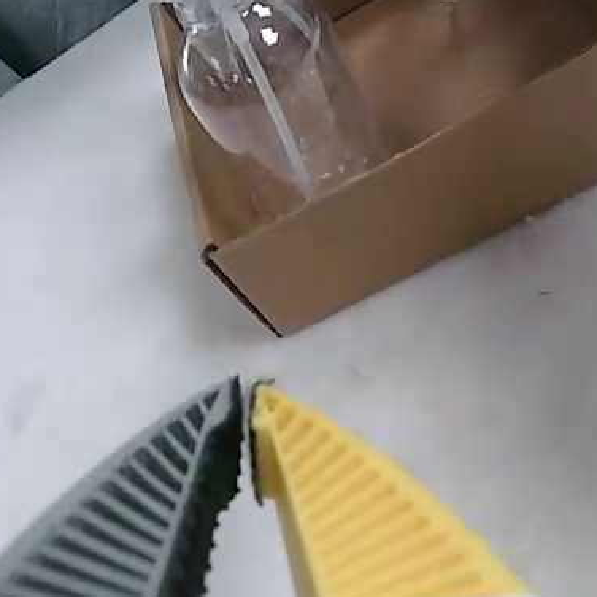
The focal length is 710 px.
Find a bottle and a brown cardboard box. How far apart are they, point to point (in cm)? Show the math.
Bottle: at (264, 77), depth ≈ 19.9 cm
Brown cardboard box: at (570, 69), depth ≈ 20.0 cm
Difference in the image plane ≈ 8.5 cm
Depth difference = 20.0 - 19.9 = 0.1 cm
Distance = sqrt(difference in the image plane^2 + depth difference^2) = sqrt(8.5^2 + 0.1^2) = 8.5 cm
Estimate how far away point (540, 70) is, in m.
0.266
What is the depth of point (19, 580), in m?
0.087
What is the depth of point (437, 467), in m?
0.196
